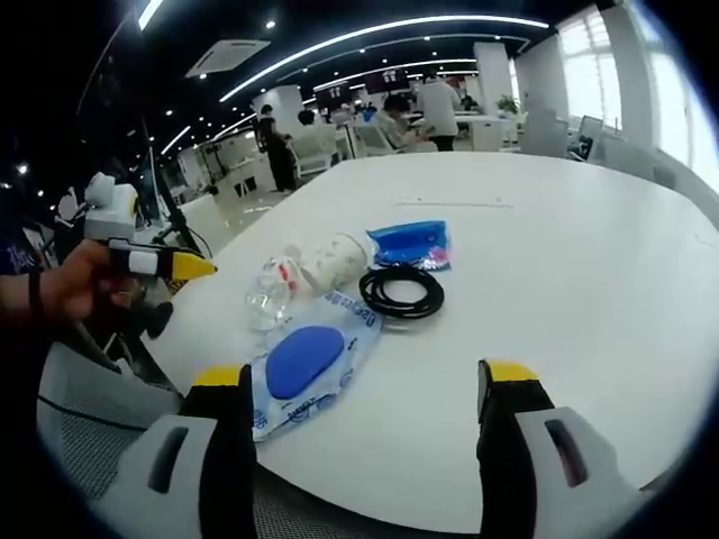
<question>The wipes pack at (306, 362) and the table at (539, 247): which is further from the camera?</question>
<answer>The table.</answer>
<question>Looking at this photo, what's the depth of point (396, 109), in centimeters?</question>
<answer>201.9 centimeters.</answer>
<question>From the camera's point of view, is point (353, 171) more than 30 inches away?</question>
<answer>Yes.</answer>
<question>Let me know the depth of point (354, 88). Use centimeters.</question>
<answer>274.1 centimeters.</answer>
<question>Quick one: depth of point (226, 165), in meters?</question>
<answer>4.439 meters.</answer>
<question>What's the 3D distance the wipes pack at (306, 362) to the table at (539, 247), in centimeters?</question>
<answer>39.9 centimeters.</answer>
